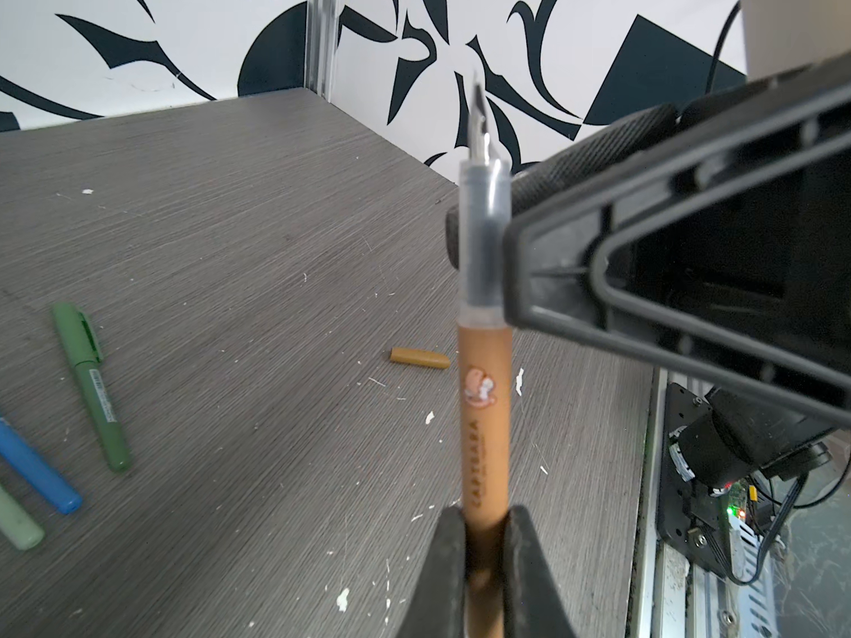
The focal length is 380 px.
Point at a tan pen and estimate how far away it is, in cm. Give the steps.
Location: (484, 336)
Endpoints: (459, 367), (510, 367)
Size in the image = 510 − 459 = 51 px
Physical size ≈ 1.1 cm
Distance = focal length × physical size ÷ size in the image = 380 × 1.1 ÷ 51 = 8.2 cm
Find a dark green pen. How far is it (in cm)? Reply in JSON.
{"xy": [72, 322], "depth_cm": 27.1}
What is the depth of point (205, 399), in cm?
28.2
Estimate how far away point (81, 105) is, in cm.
44.1
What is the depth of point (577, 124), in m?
0.579
